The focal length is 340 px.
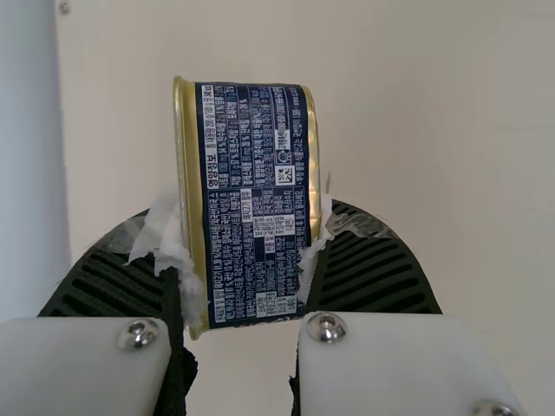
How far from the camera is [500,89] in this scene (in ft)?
0.709

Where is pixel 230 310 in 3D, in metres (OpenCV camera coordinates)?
(-0.015, 0.035, 0.108)

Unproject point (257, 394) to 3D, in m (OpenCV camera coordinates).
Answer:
(-0.017, 0.164, 0.287)

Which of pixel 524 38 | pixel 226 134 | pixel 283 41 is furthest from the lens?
pixel 283 41

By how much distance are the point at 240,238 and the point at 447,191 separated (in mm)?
178

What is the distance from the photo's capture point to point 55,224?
16.57 inches

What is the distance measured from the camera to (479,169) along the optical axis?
0.725 feet

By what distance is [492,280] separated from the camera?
8.66 inches

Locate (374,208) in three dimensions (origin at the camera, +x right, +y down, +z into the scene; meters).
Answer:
(0.071, 0.004, 0.249)

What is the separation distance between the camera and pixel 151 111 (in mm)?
338

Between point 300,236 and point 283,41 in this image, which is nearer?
point 300,236

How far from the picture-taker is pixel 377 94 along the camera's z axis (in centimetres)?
24.8

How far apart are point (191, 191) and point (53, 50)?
18.34 inches

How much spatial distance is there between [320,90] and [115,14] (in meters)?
0.255

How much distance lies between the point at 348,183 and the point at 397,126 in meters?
0.054

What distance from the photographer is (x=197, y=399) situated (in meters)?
0.312

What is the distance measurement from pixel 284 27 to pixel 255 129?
0.213 meters

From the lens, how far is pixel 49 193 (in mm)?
419

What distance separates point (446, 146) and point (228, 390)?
0.881 feet

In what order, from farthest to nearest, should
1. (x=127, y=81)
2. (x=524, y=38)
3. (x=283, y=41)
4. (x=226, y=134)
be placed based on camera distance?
1. (x=127, y=81)
2. (x=283, y=41)
3. (x=524, y=38)
4. (x=226, y=134)

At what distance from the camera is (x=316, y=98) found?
267mm

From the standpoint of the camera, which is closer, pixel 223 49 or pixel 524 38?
pixel 524 38
